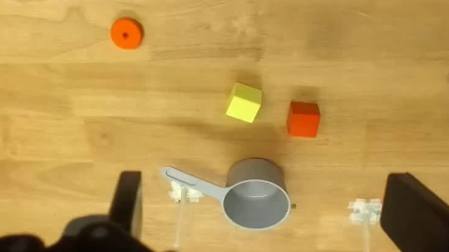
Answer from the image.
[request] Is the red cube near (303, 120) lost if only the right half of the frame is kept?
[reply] no
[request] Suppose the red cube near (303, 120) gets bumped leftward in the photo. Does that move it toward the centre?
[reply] yes
